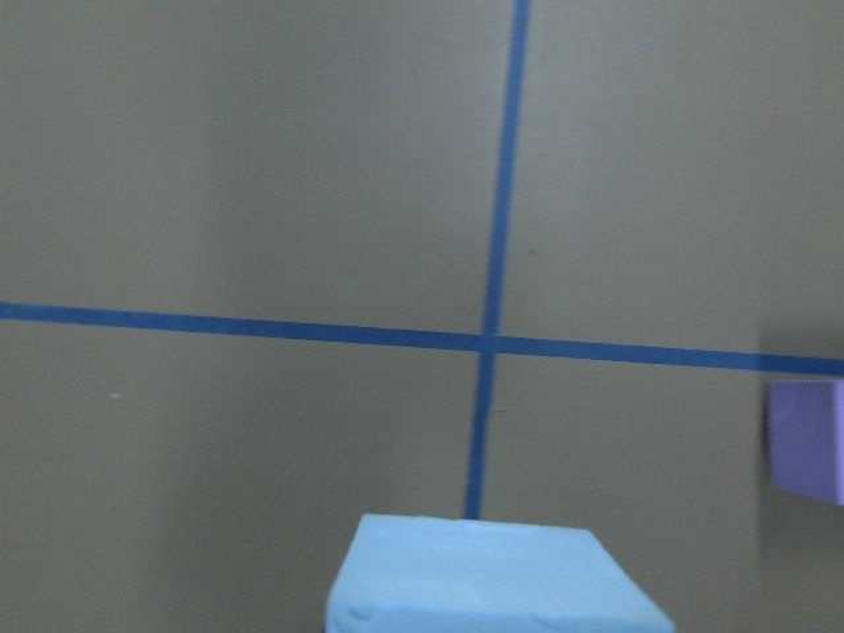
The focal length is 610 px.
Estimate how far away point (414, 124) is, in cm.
35.5
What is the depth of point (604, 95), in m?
0.360
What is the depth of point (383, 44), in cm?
36.1
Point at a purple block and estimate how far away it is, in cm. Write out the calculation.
Pixel: (807, 441)
Endpoints: (803, 380), (803, 496)
Size in the image = 496 - 380 = 116 px
Physical size: about 5.8 cm
Depth = focal length * physical size / size in the image = 610 * 5.8 / 116 = 30.5 cm
